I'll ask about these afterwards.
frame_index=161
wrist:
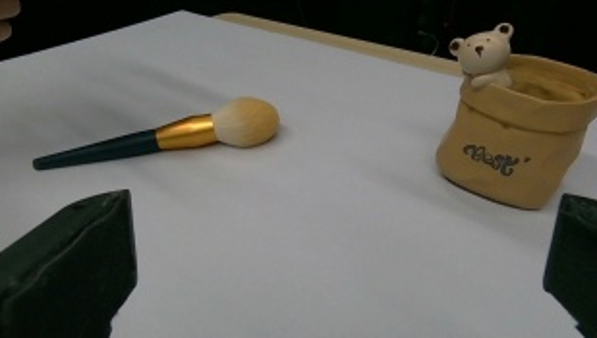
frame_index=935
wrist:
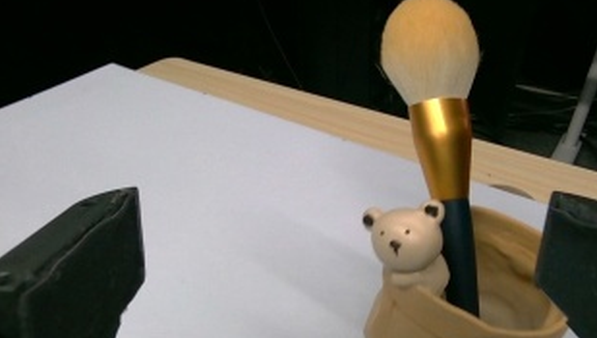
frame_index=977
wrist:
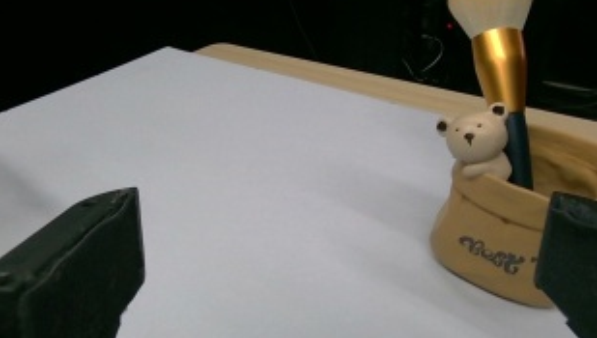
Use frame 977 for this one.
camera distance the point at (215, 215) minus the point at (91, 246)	25.1 cm
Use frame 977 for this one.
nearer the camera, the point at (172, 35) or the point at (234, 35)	the point at (172, 35)
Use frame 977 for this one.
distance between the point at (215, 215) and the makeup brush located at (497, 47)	21.8 cm
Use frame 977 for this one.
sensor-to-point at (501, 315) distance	22.5 cm
